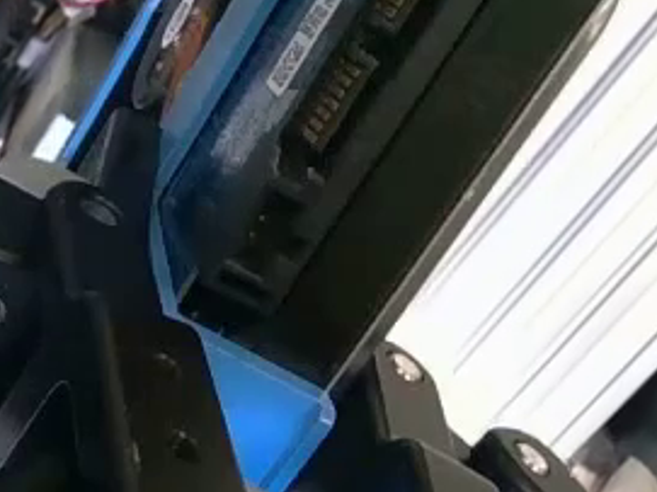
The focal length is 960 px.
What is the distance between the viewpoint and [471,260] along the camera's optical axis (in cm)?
49.1

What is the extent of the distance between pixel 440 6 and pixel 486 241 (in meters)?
0.384

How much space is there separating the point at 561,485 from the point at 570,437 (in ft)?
1.482

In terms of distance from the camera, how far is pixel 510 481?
0.118 m

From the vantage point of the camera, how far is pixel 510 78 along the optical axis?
112mm

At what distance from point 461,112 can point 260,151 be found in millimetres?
24

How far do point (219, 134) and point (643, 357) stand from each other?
45.1 cm

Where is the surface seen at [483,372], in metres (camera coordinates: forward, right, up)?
(0.522, 0.079, -0.066)

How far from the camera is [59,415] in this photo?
3.52 inches

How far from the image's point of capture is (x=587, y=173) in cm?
48.3

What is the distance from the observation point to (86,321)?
0.089 m

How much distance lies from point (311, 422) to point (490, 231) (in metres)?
0.377

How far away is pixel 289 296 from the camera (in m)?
0.117

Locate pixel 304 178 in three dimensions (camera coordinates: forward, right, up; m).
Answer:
(0.114, -0.003, 0.008)

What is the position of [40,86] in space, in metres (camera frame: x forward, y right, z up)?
(0.365, -0.113, 0.063)

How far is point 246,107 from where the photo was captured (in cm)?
12.6

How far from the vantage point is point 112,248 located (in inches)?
4.10
